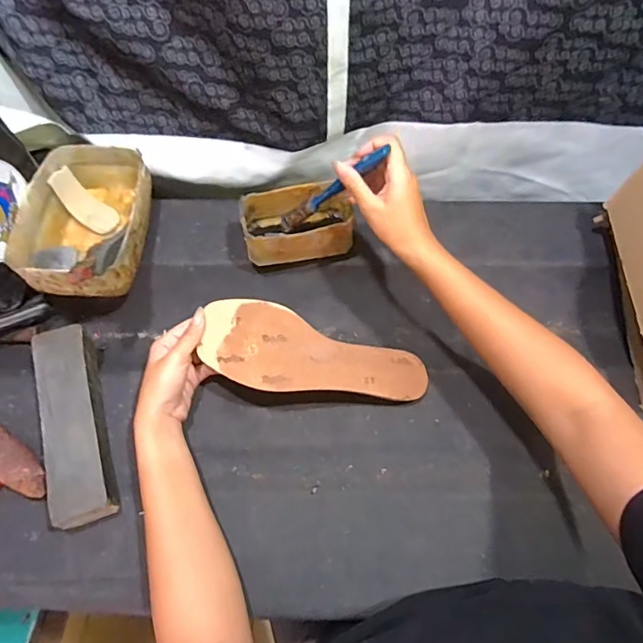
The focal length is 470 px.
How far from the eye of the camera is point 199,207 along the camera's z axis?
1.968 ft

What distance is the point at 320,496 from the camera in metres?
0.453

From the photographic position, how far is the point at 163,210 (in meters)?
0.605

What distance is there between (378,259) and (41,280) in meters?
0.375

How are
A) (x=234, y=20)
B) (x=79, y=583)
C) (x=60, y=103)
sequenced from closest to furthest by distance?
(x=79, y=583)
(x=234, y=20)
(x=60, y=103)

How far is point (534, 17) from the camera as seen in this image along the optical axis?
1.960 ft

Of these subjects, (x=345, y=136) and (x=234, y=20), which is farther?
(x=345, y=136)

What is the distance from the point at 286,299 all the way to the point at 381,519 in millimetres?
268

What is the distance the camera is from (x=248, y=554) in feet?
1.406

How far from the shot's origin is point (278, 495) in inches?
17.90

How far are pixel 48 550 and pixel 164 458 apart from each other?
0.137 m

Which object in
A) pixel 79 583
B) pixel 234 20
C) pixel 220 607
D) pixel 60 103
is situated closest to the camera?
pixel 220 607

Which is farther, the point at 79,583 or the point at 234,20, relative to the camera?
the point at 234,20

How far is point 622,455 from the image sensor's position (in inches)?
13.05

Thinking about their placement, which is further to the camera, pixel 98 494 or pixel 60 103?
pixel 60 103

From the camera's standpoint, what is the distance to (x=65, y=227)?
580mm

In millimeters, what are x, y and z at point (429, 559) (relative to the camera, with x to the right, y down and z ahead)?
(97, 215, 422)

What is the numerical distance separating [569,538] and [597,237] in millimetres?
361

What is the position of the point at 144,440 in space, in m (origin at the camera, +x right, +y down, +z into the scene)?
(-0.162, 0.108, 0.427)

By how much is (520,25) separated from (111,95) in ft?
1.878

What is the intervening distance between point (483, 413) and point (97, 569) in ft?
1.305

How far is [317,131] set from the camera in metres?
0.687

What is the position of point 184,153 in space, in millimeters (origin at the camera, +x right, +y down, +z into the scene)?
(-217, -265, 740)
